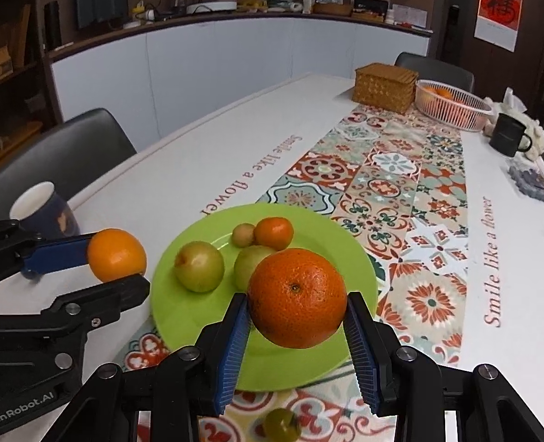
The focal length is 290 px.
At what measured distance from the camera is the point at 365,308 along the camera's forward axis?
10.2 centimetres

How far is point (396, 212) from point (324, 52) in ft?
5.587

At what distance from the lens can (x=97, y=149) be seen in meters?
0.480

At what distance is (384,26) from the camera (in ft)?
4.449

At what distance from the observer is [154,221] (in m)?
0.364

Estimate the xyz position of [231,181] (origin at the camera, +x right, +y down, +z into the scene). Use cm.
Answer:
(-6.2, -6.0, 43.0)

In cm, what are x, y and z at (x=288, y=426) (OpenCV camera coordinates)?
(0.8, 14.4, 16.3)

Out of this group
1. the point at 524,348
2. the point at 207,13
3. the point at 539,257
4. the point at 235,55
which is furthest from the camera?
the point at 235,55

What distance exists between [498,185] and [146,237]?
0.621 m

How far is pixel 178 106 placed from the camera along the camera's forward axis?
1143 millimetres

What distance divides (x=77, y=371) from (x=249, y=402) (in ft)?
0.531

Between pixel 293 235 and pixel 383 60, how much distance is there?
5.588 feet

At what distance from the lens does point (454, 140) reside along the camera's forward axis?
1.898ft

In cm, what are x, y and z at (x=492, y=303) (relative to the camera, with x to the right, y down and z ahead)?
(25.2, 9.6, 24.7)

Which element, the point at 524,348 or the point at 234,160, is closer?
the point at 524,348

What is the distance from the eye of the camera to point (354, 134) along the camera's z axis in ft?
1.838

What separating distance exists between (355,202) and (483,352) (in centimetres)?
25.7

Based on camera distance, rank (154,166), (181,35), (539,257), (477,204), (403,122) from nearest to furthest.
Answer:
(539,257) < (477,204) < (154,166) < (403,122) < (181,35)

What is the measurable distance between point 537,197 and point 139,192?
2.492 feet

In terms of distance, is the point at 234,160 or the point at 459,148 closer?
the point at 234,160

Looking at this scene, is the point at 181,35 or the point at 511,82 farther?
the point at 511,82

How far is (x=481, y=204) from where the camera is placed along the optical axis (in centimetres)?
38.6

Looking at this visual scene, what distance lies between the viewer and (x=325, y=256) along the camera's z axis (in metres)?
0.299
